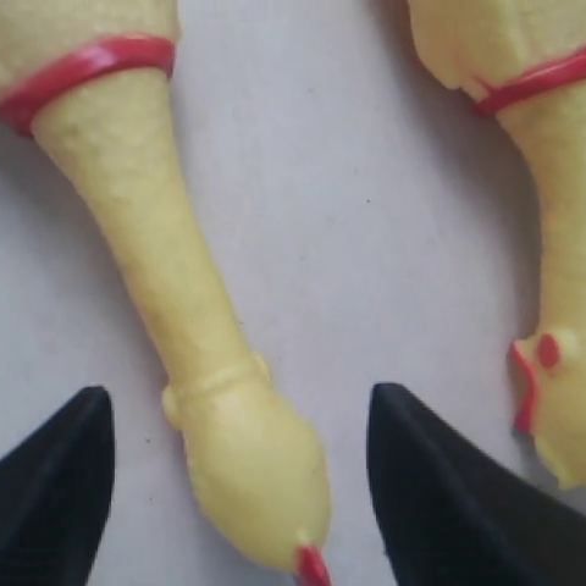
After trading the spots of the long chicken near [75, 72] and the small chicken near [538, 64], which way would the small chicken near [538, 64] have moved in the picture, right or left?
left

If you cut the picture in two and binned the half without the small chicken near [538, 64], which half, left or right, did you bin?
left

If this photo were cropped to just its left half, would most of the long chicken near [75, 72] survive the crop?
yes

